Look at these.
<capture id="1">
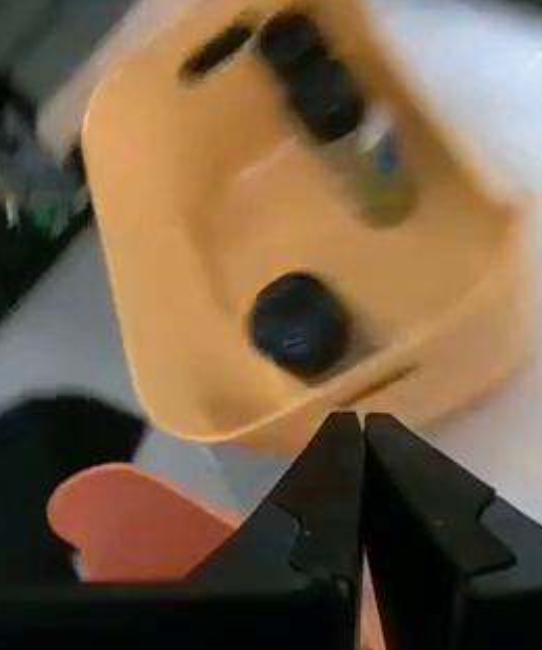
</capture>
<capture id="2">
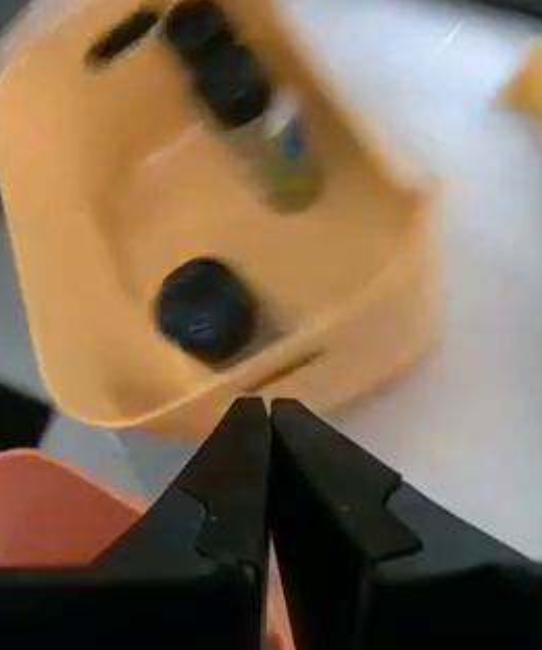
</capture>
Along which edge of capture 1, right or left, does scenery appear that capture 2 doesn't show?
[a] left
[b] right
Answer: a
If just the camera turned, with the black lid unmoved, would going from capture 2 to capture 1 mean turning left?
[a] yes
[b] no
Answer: a
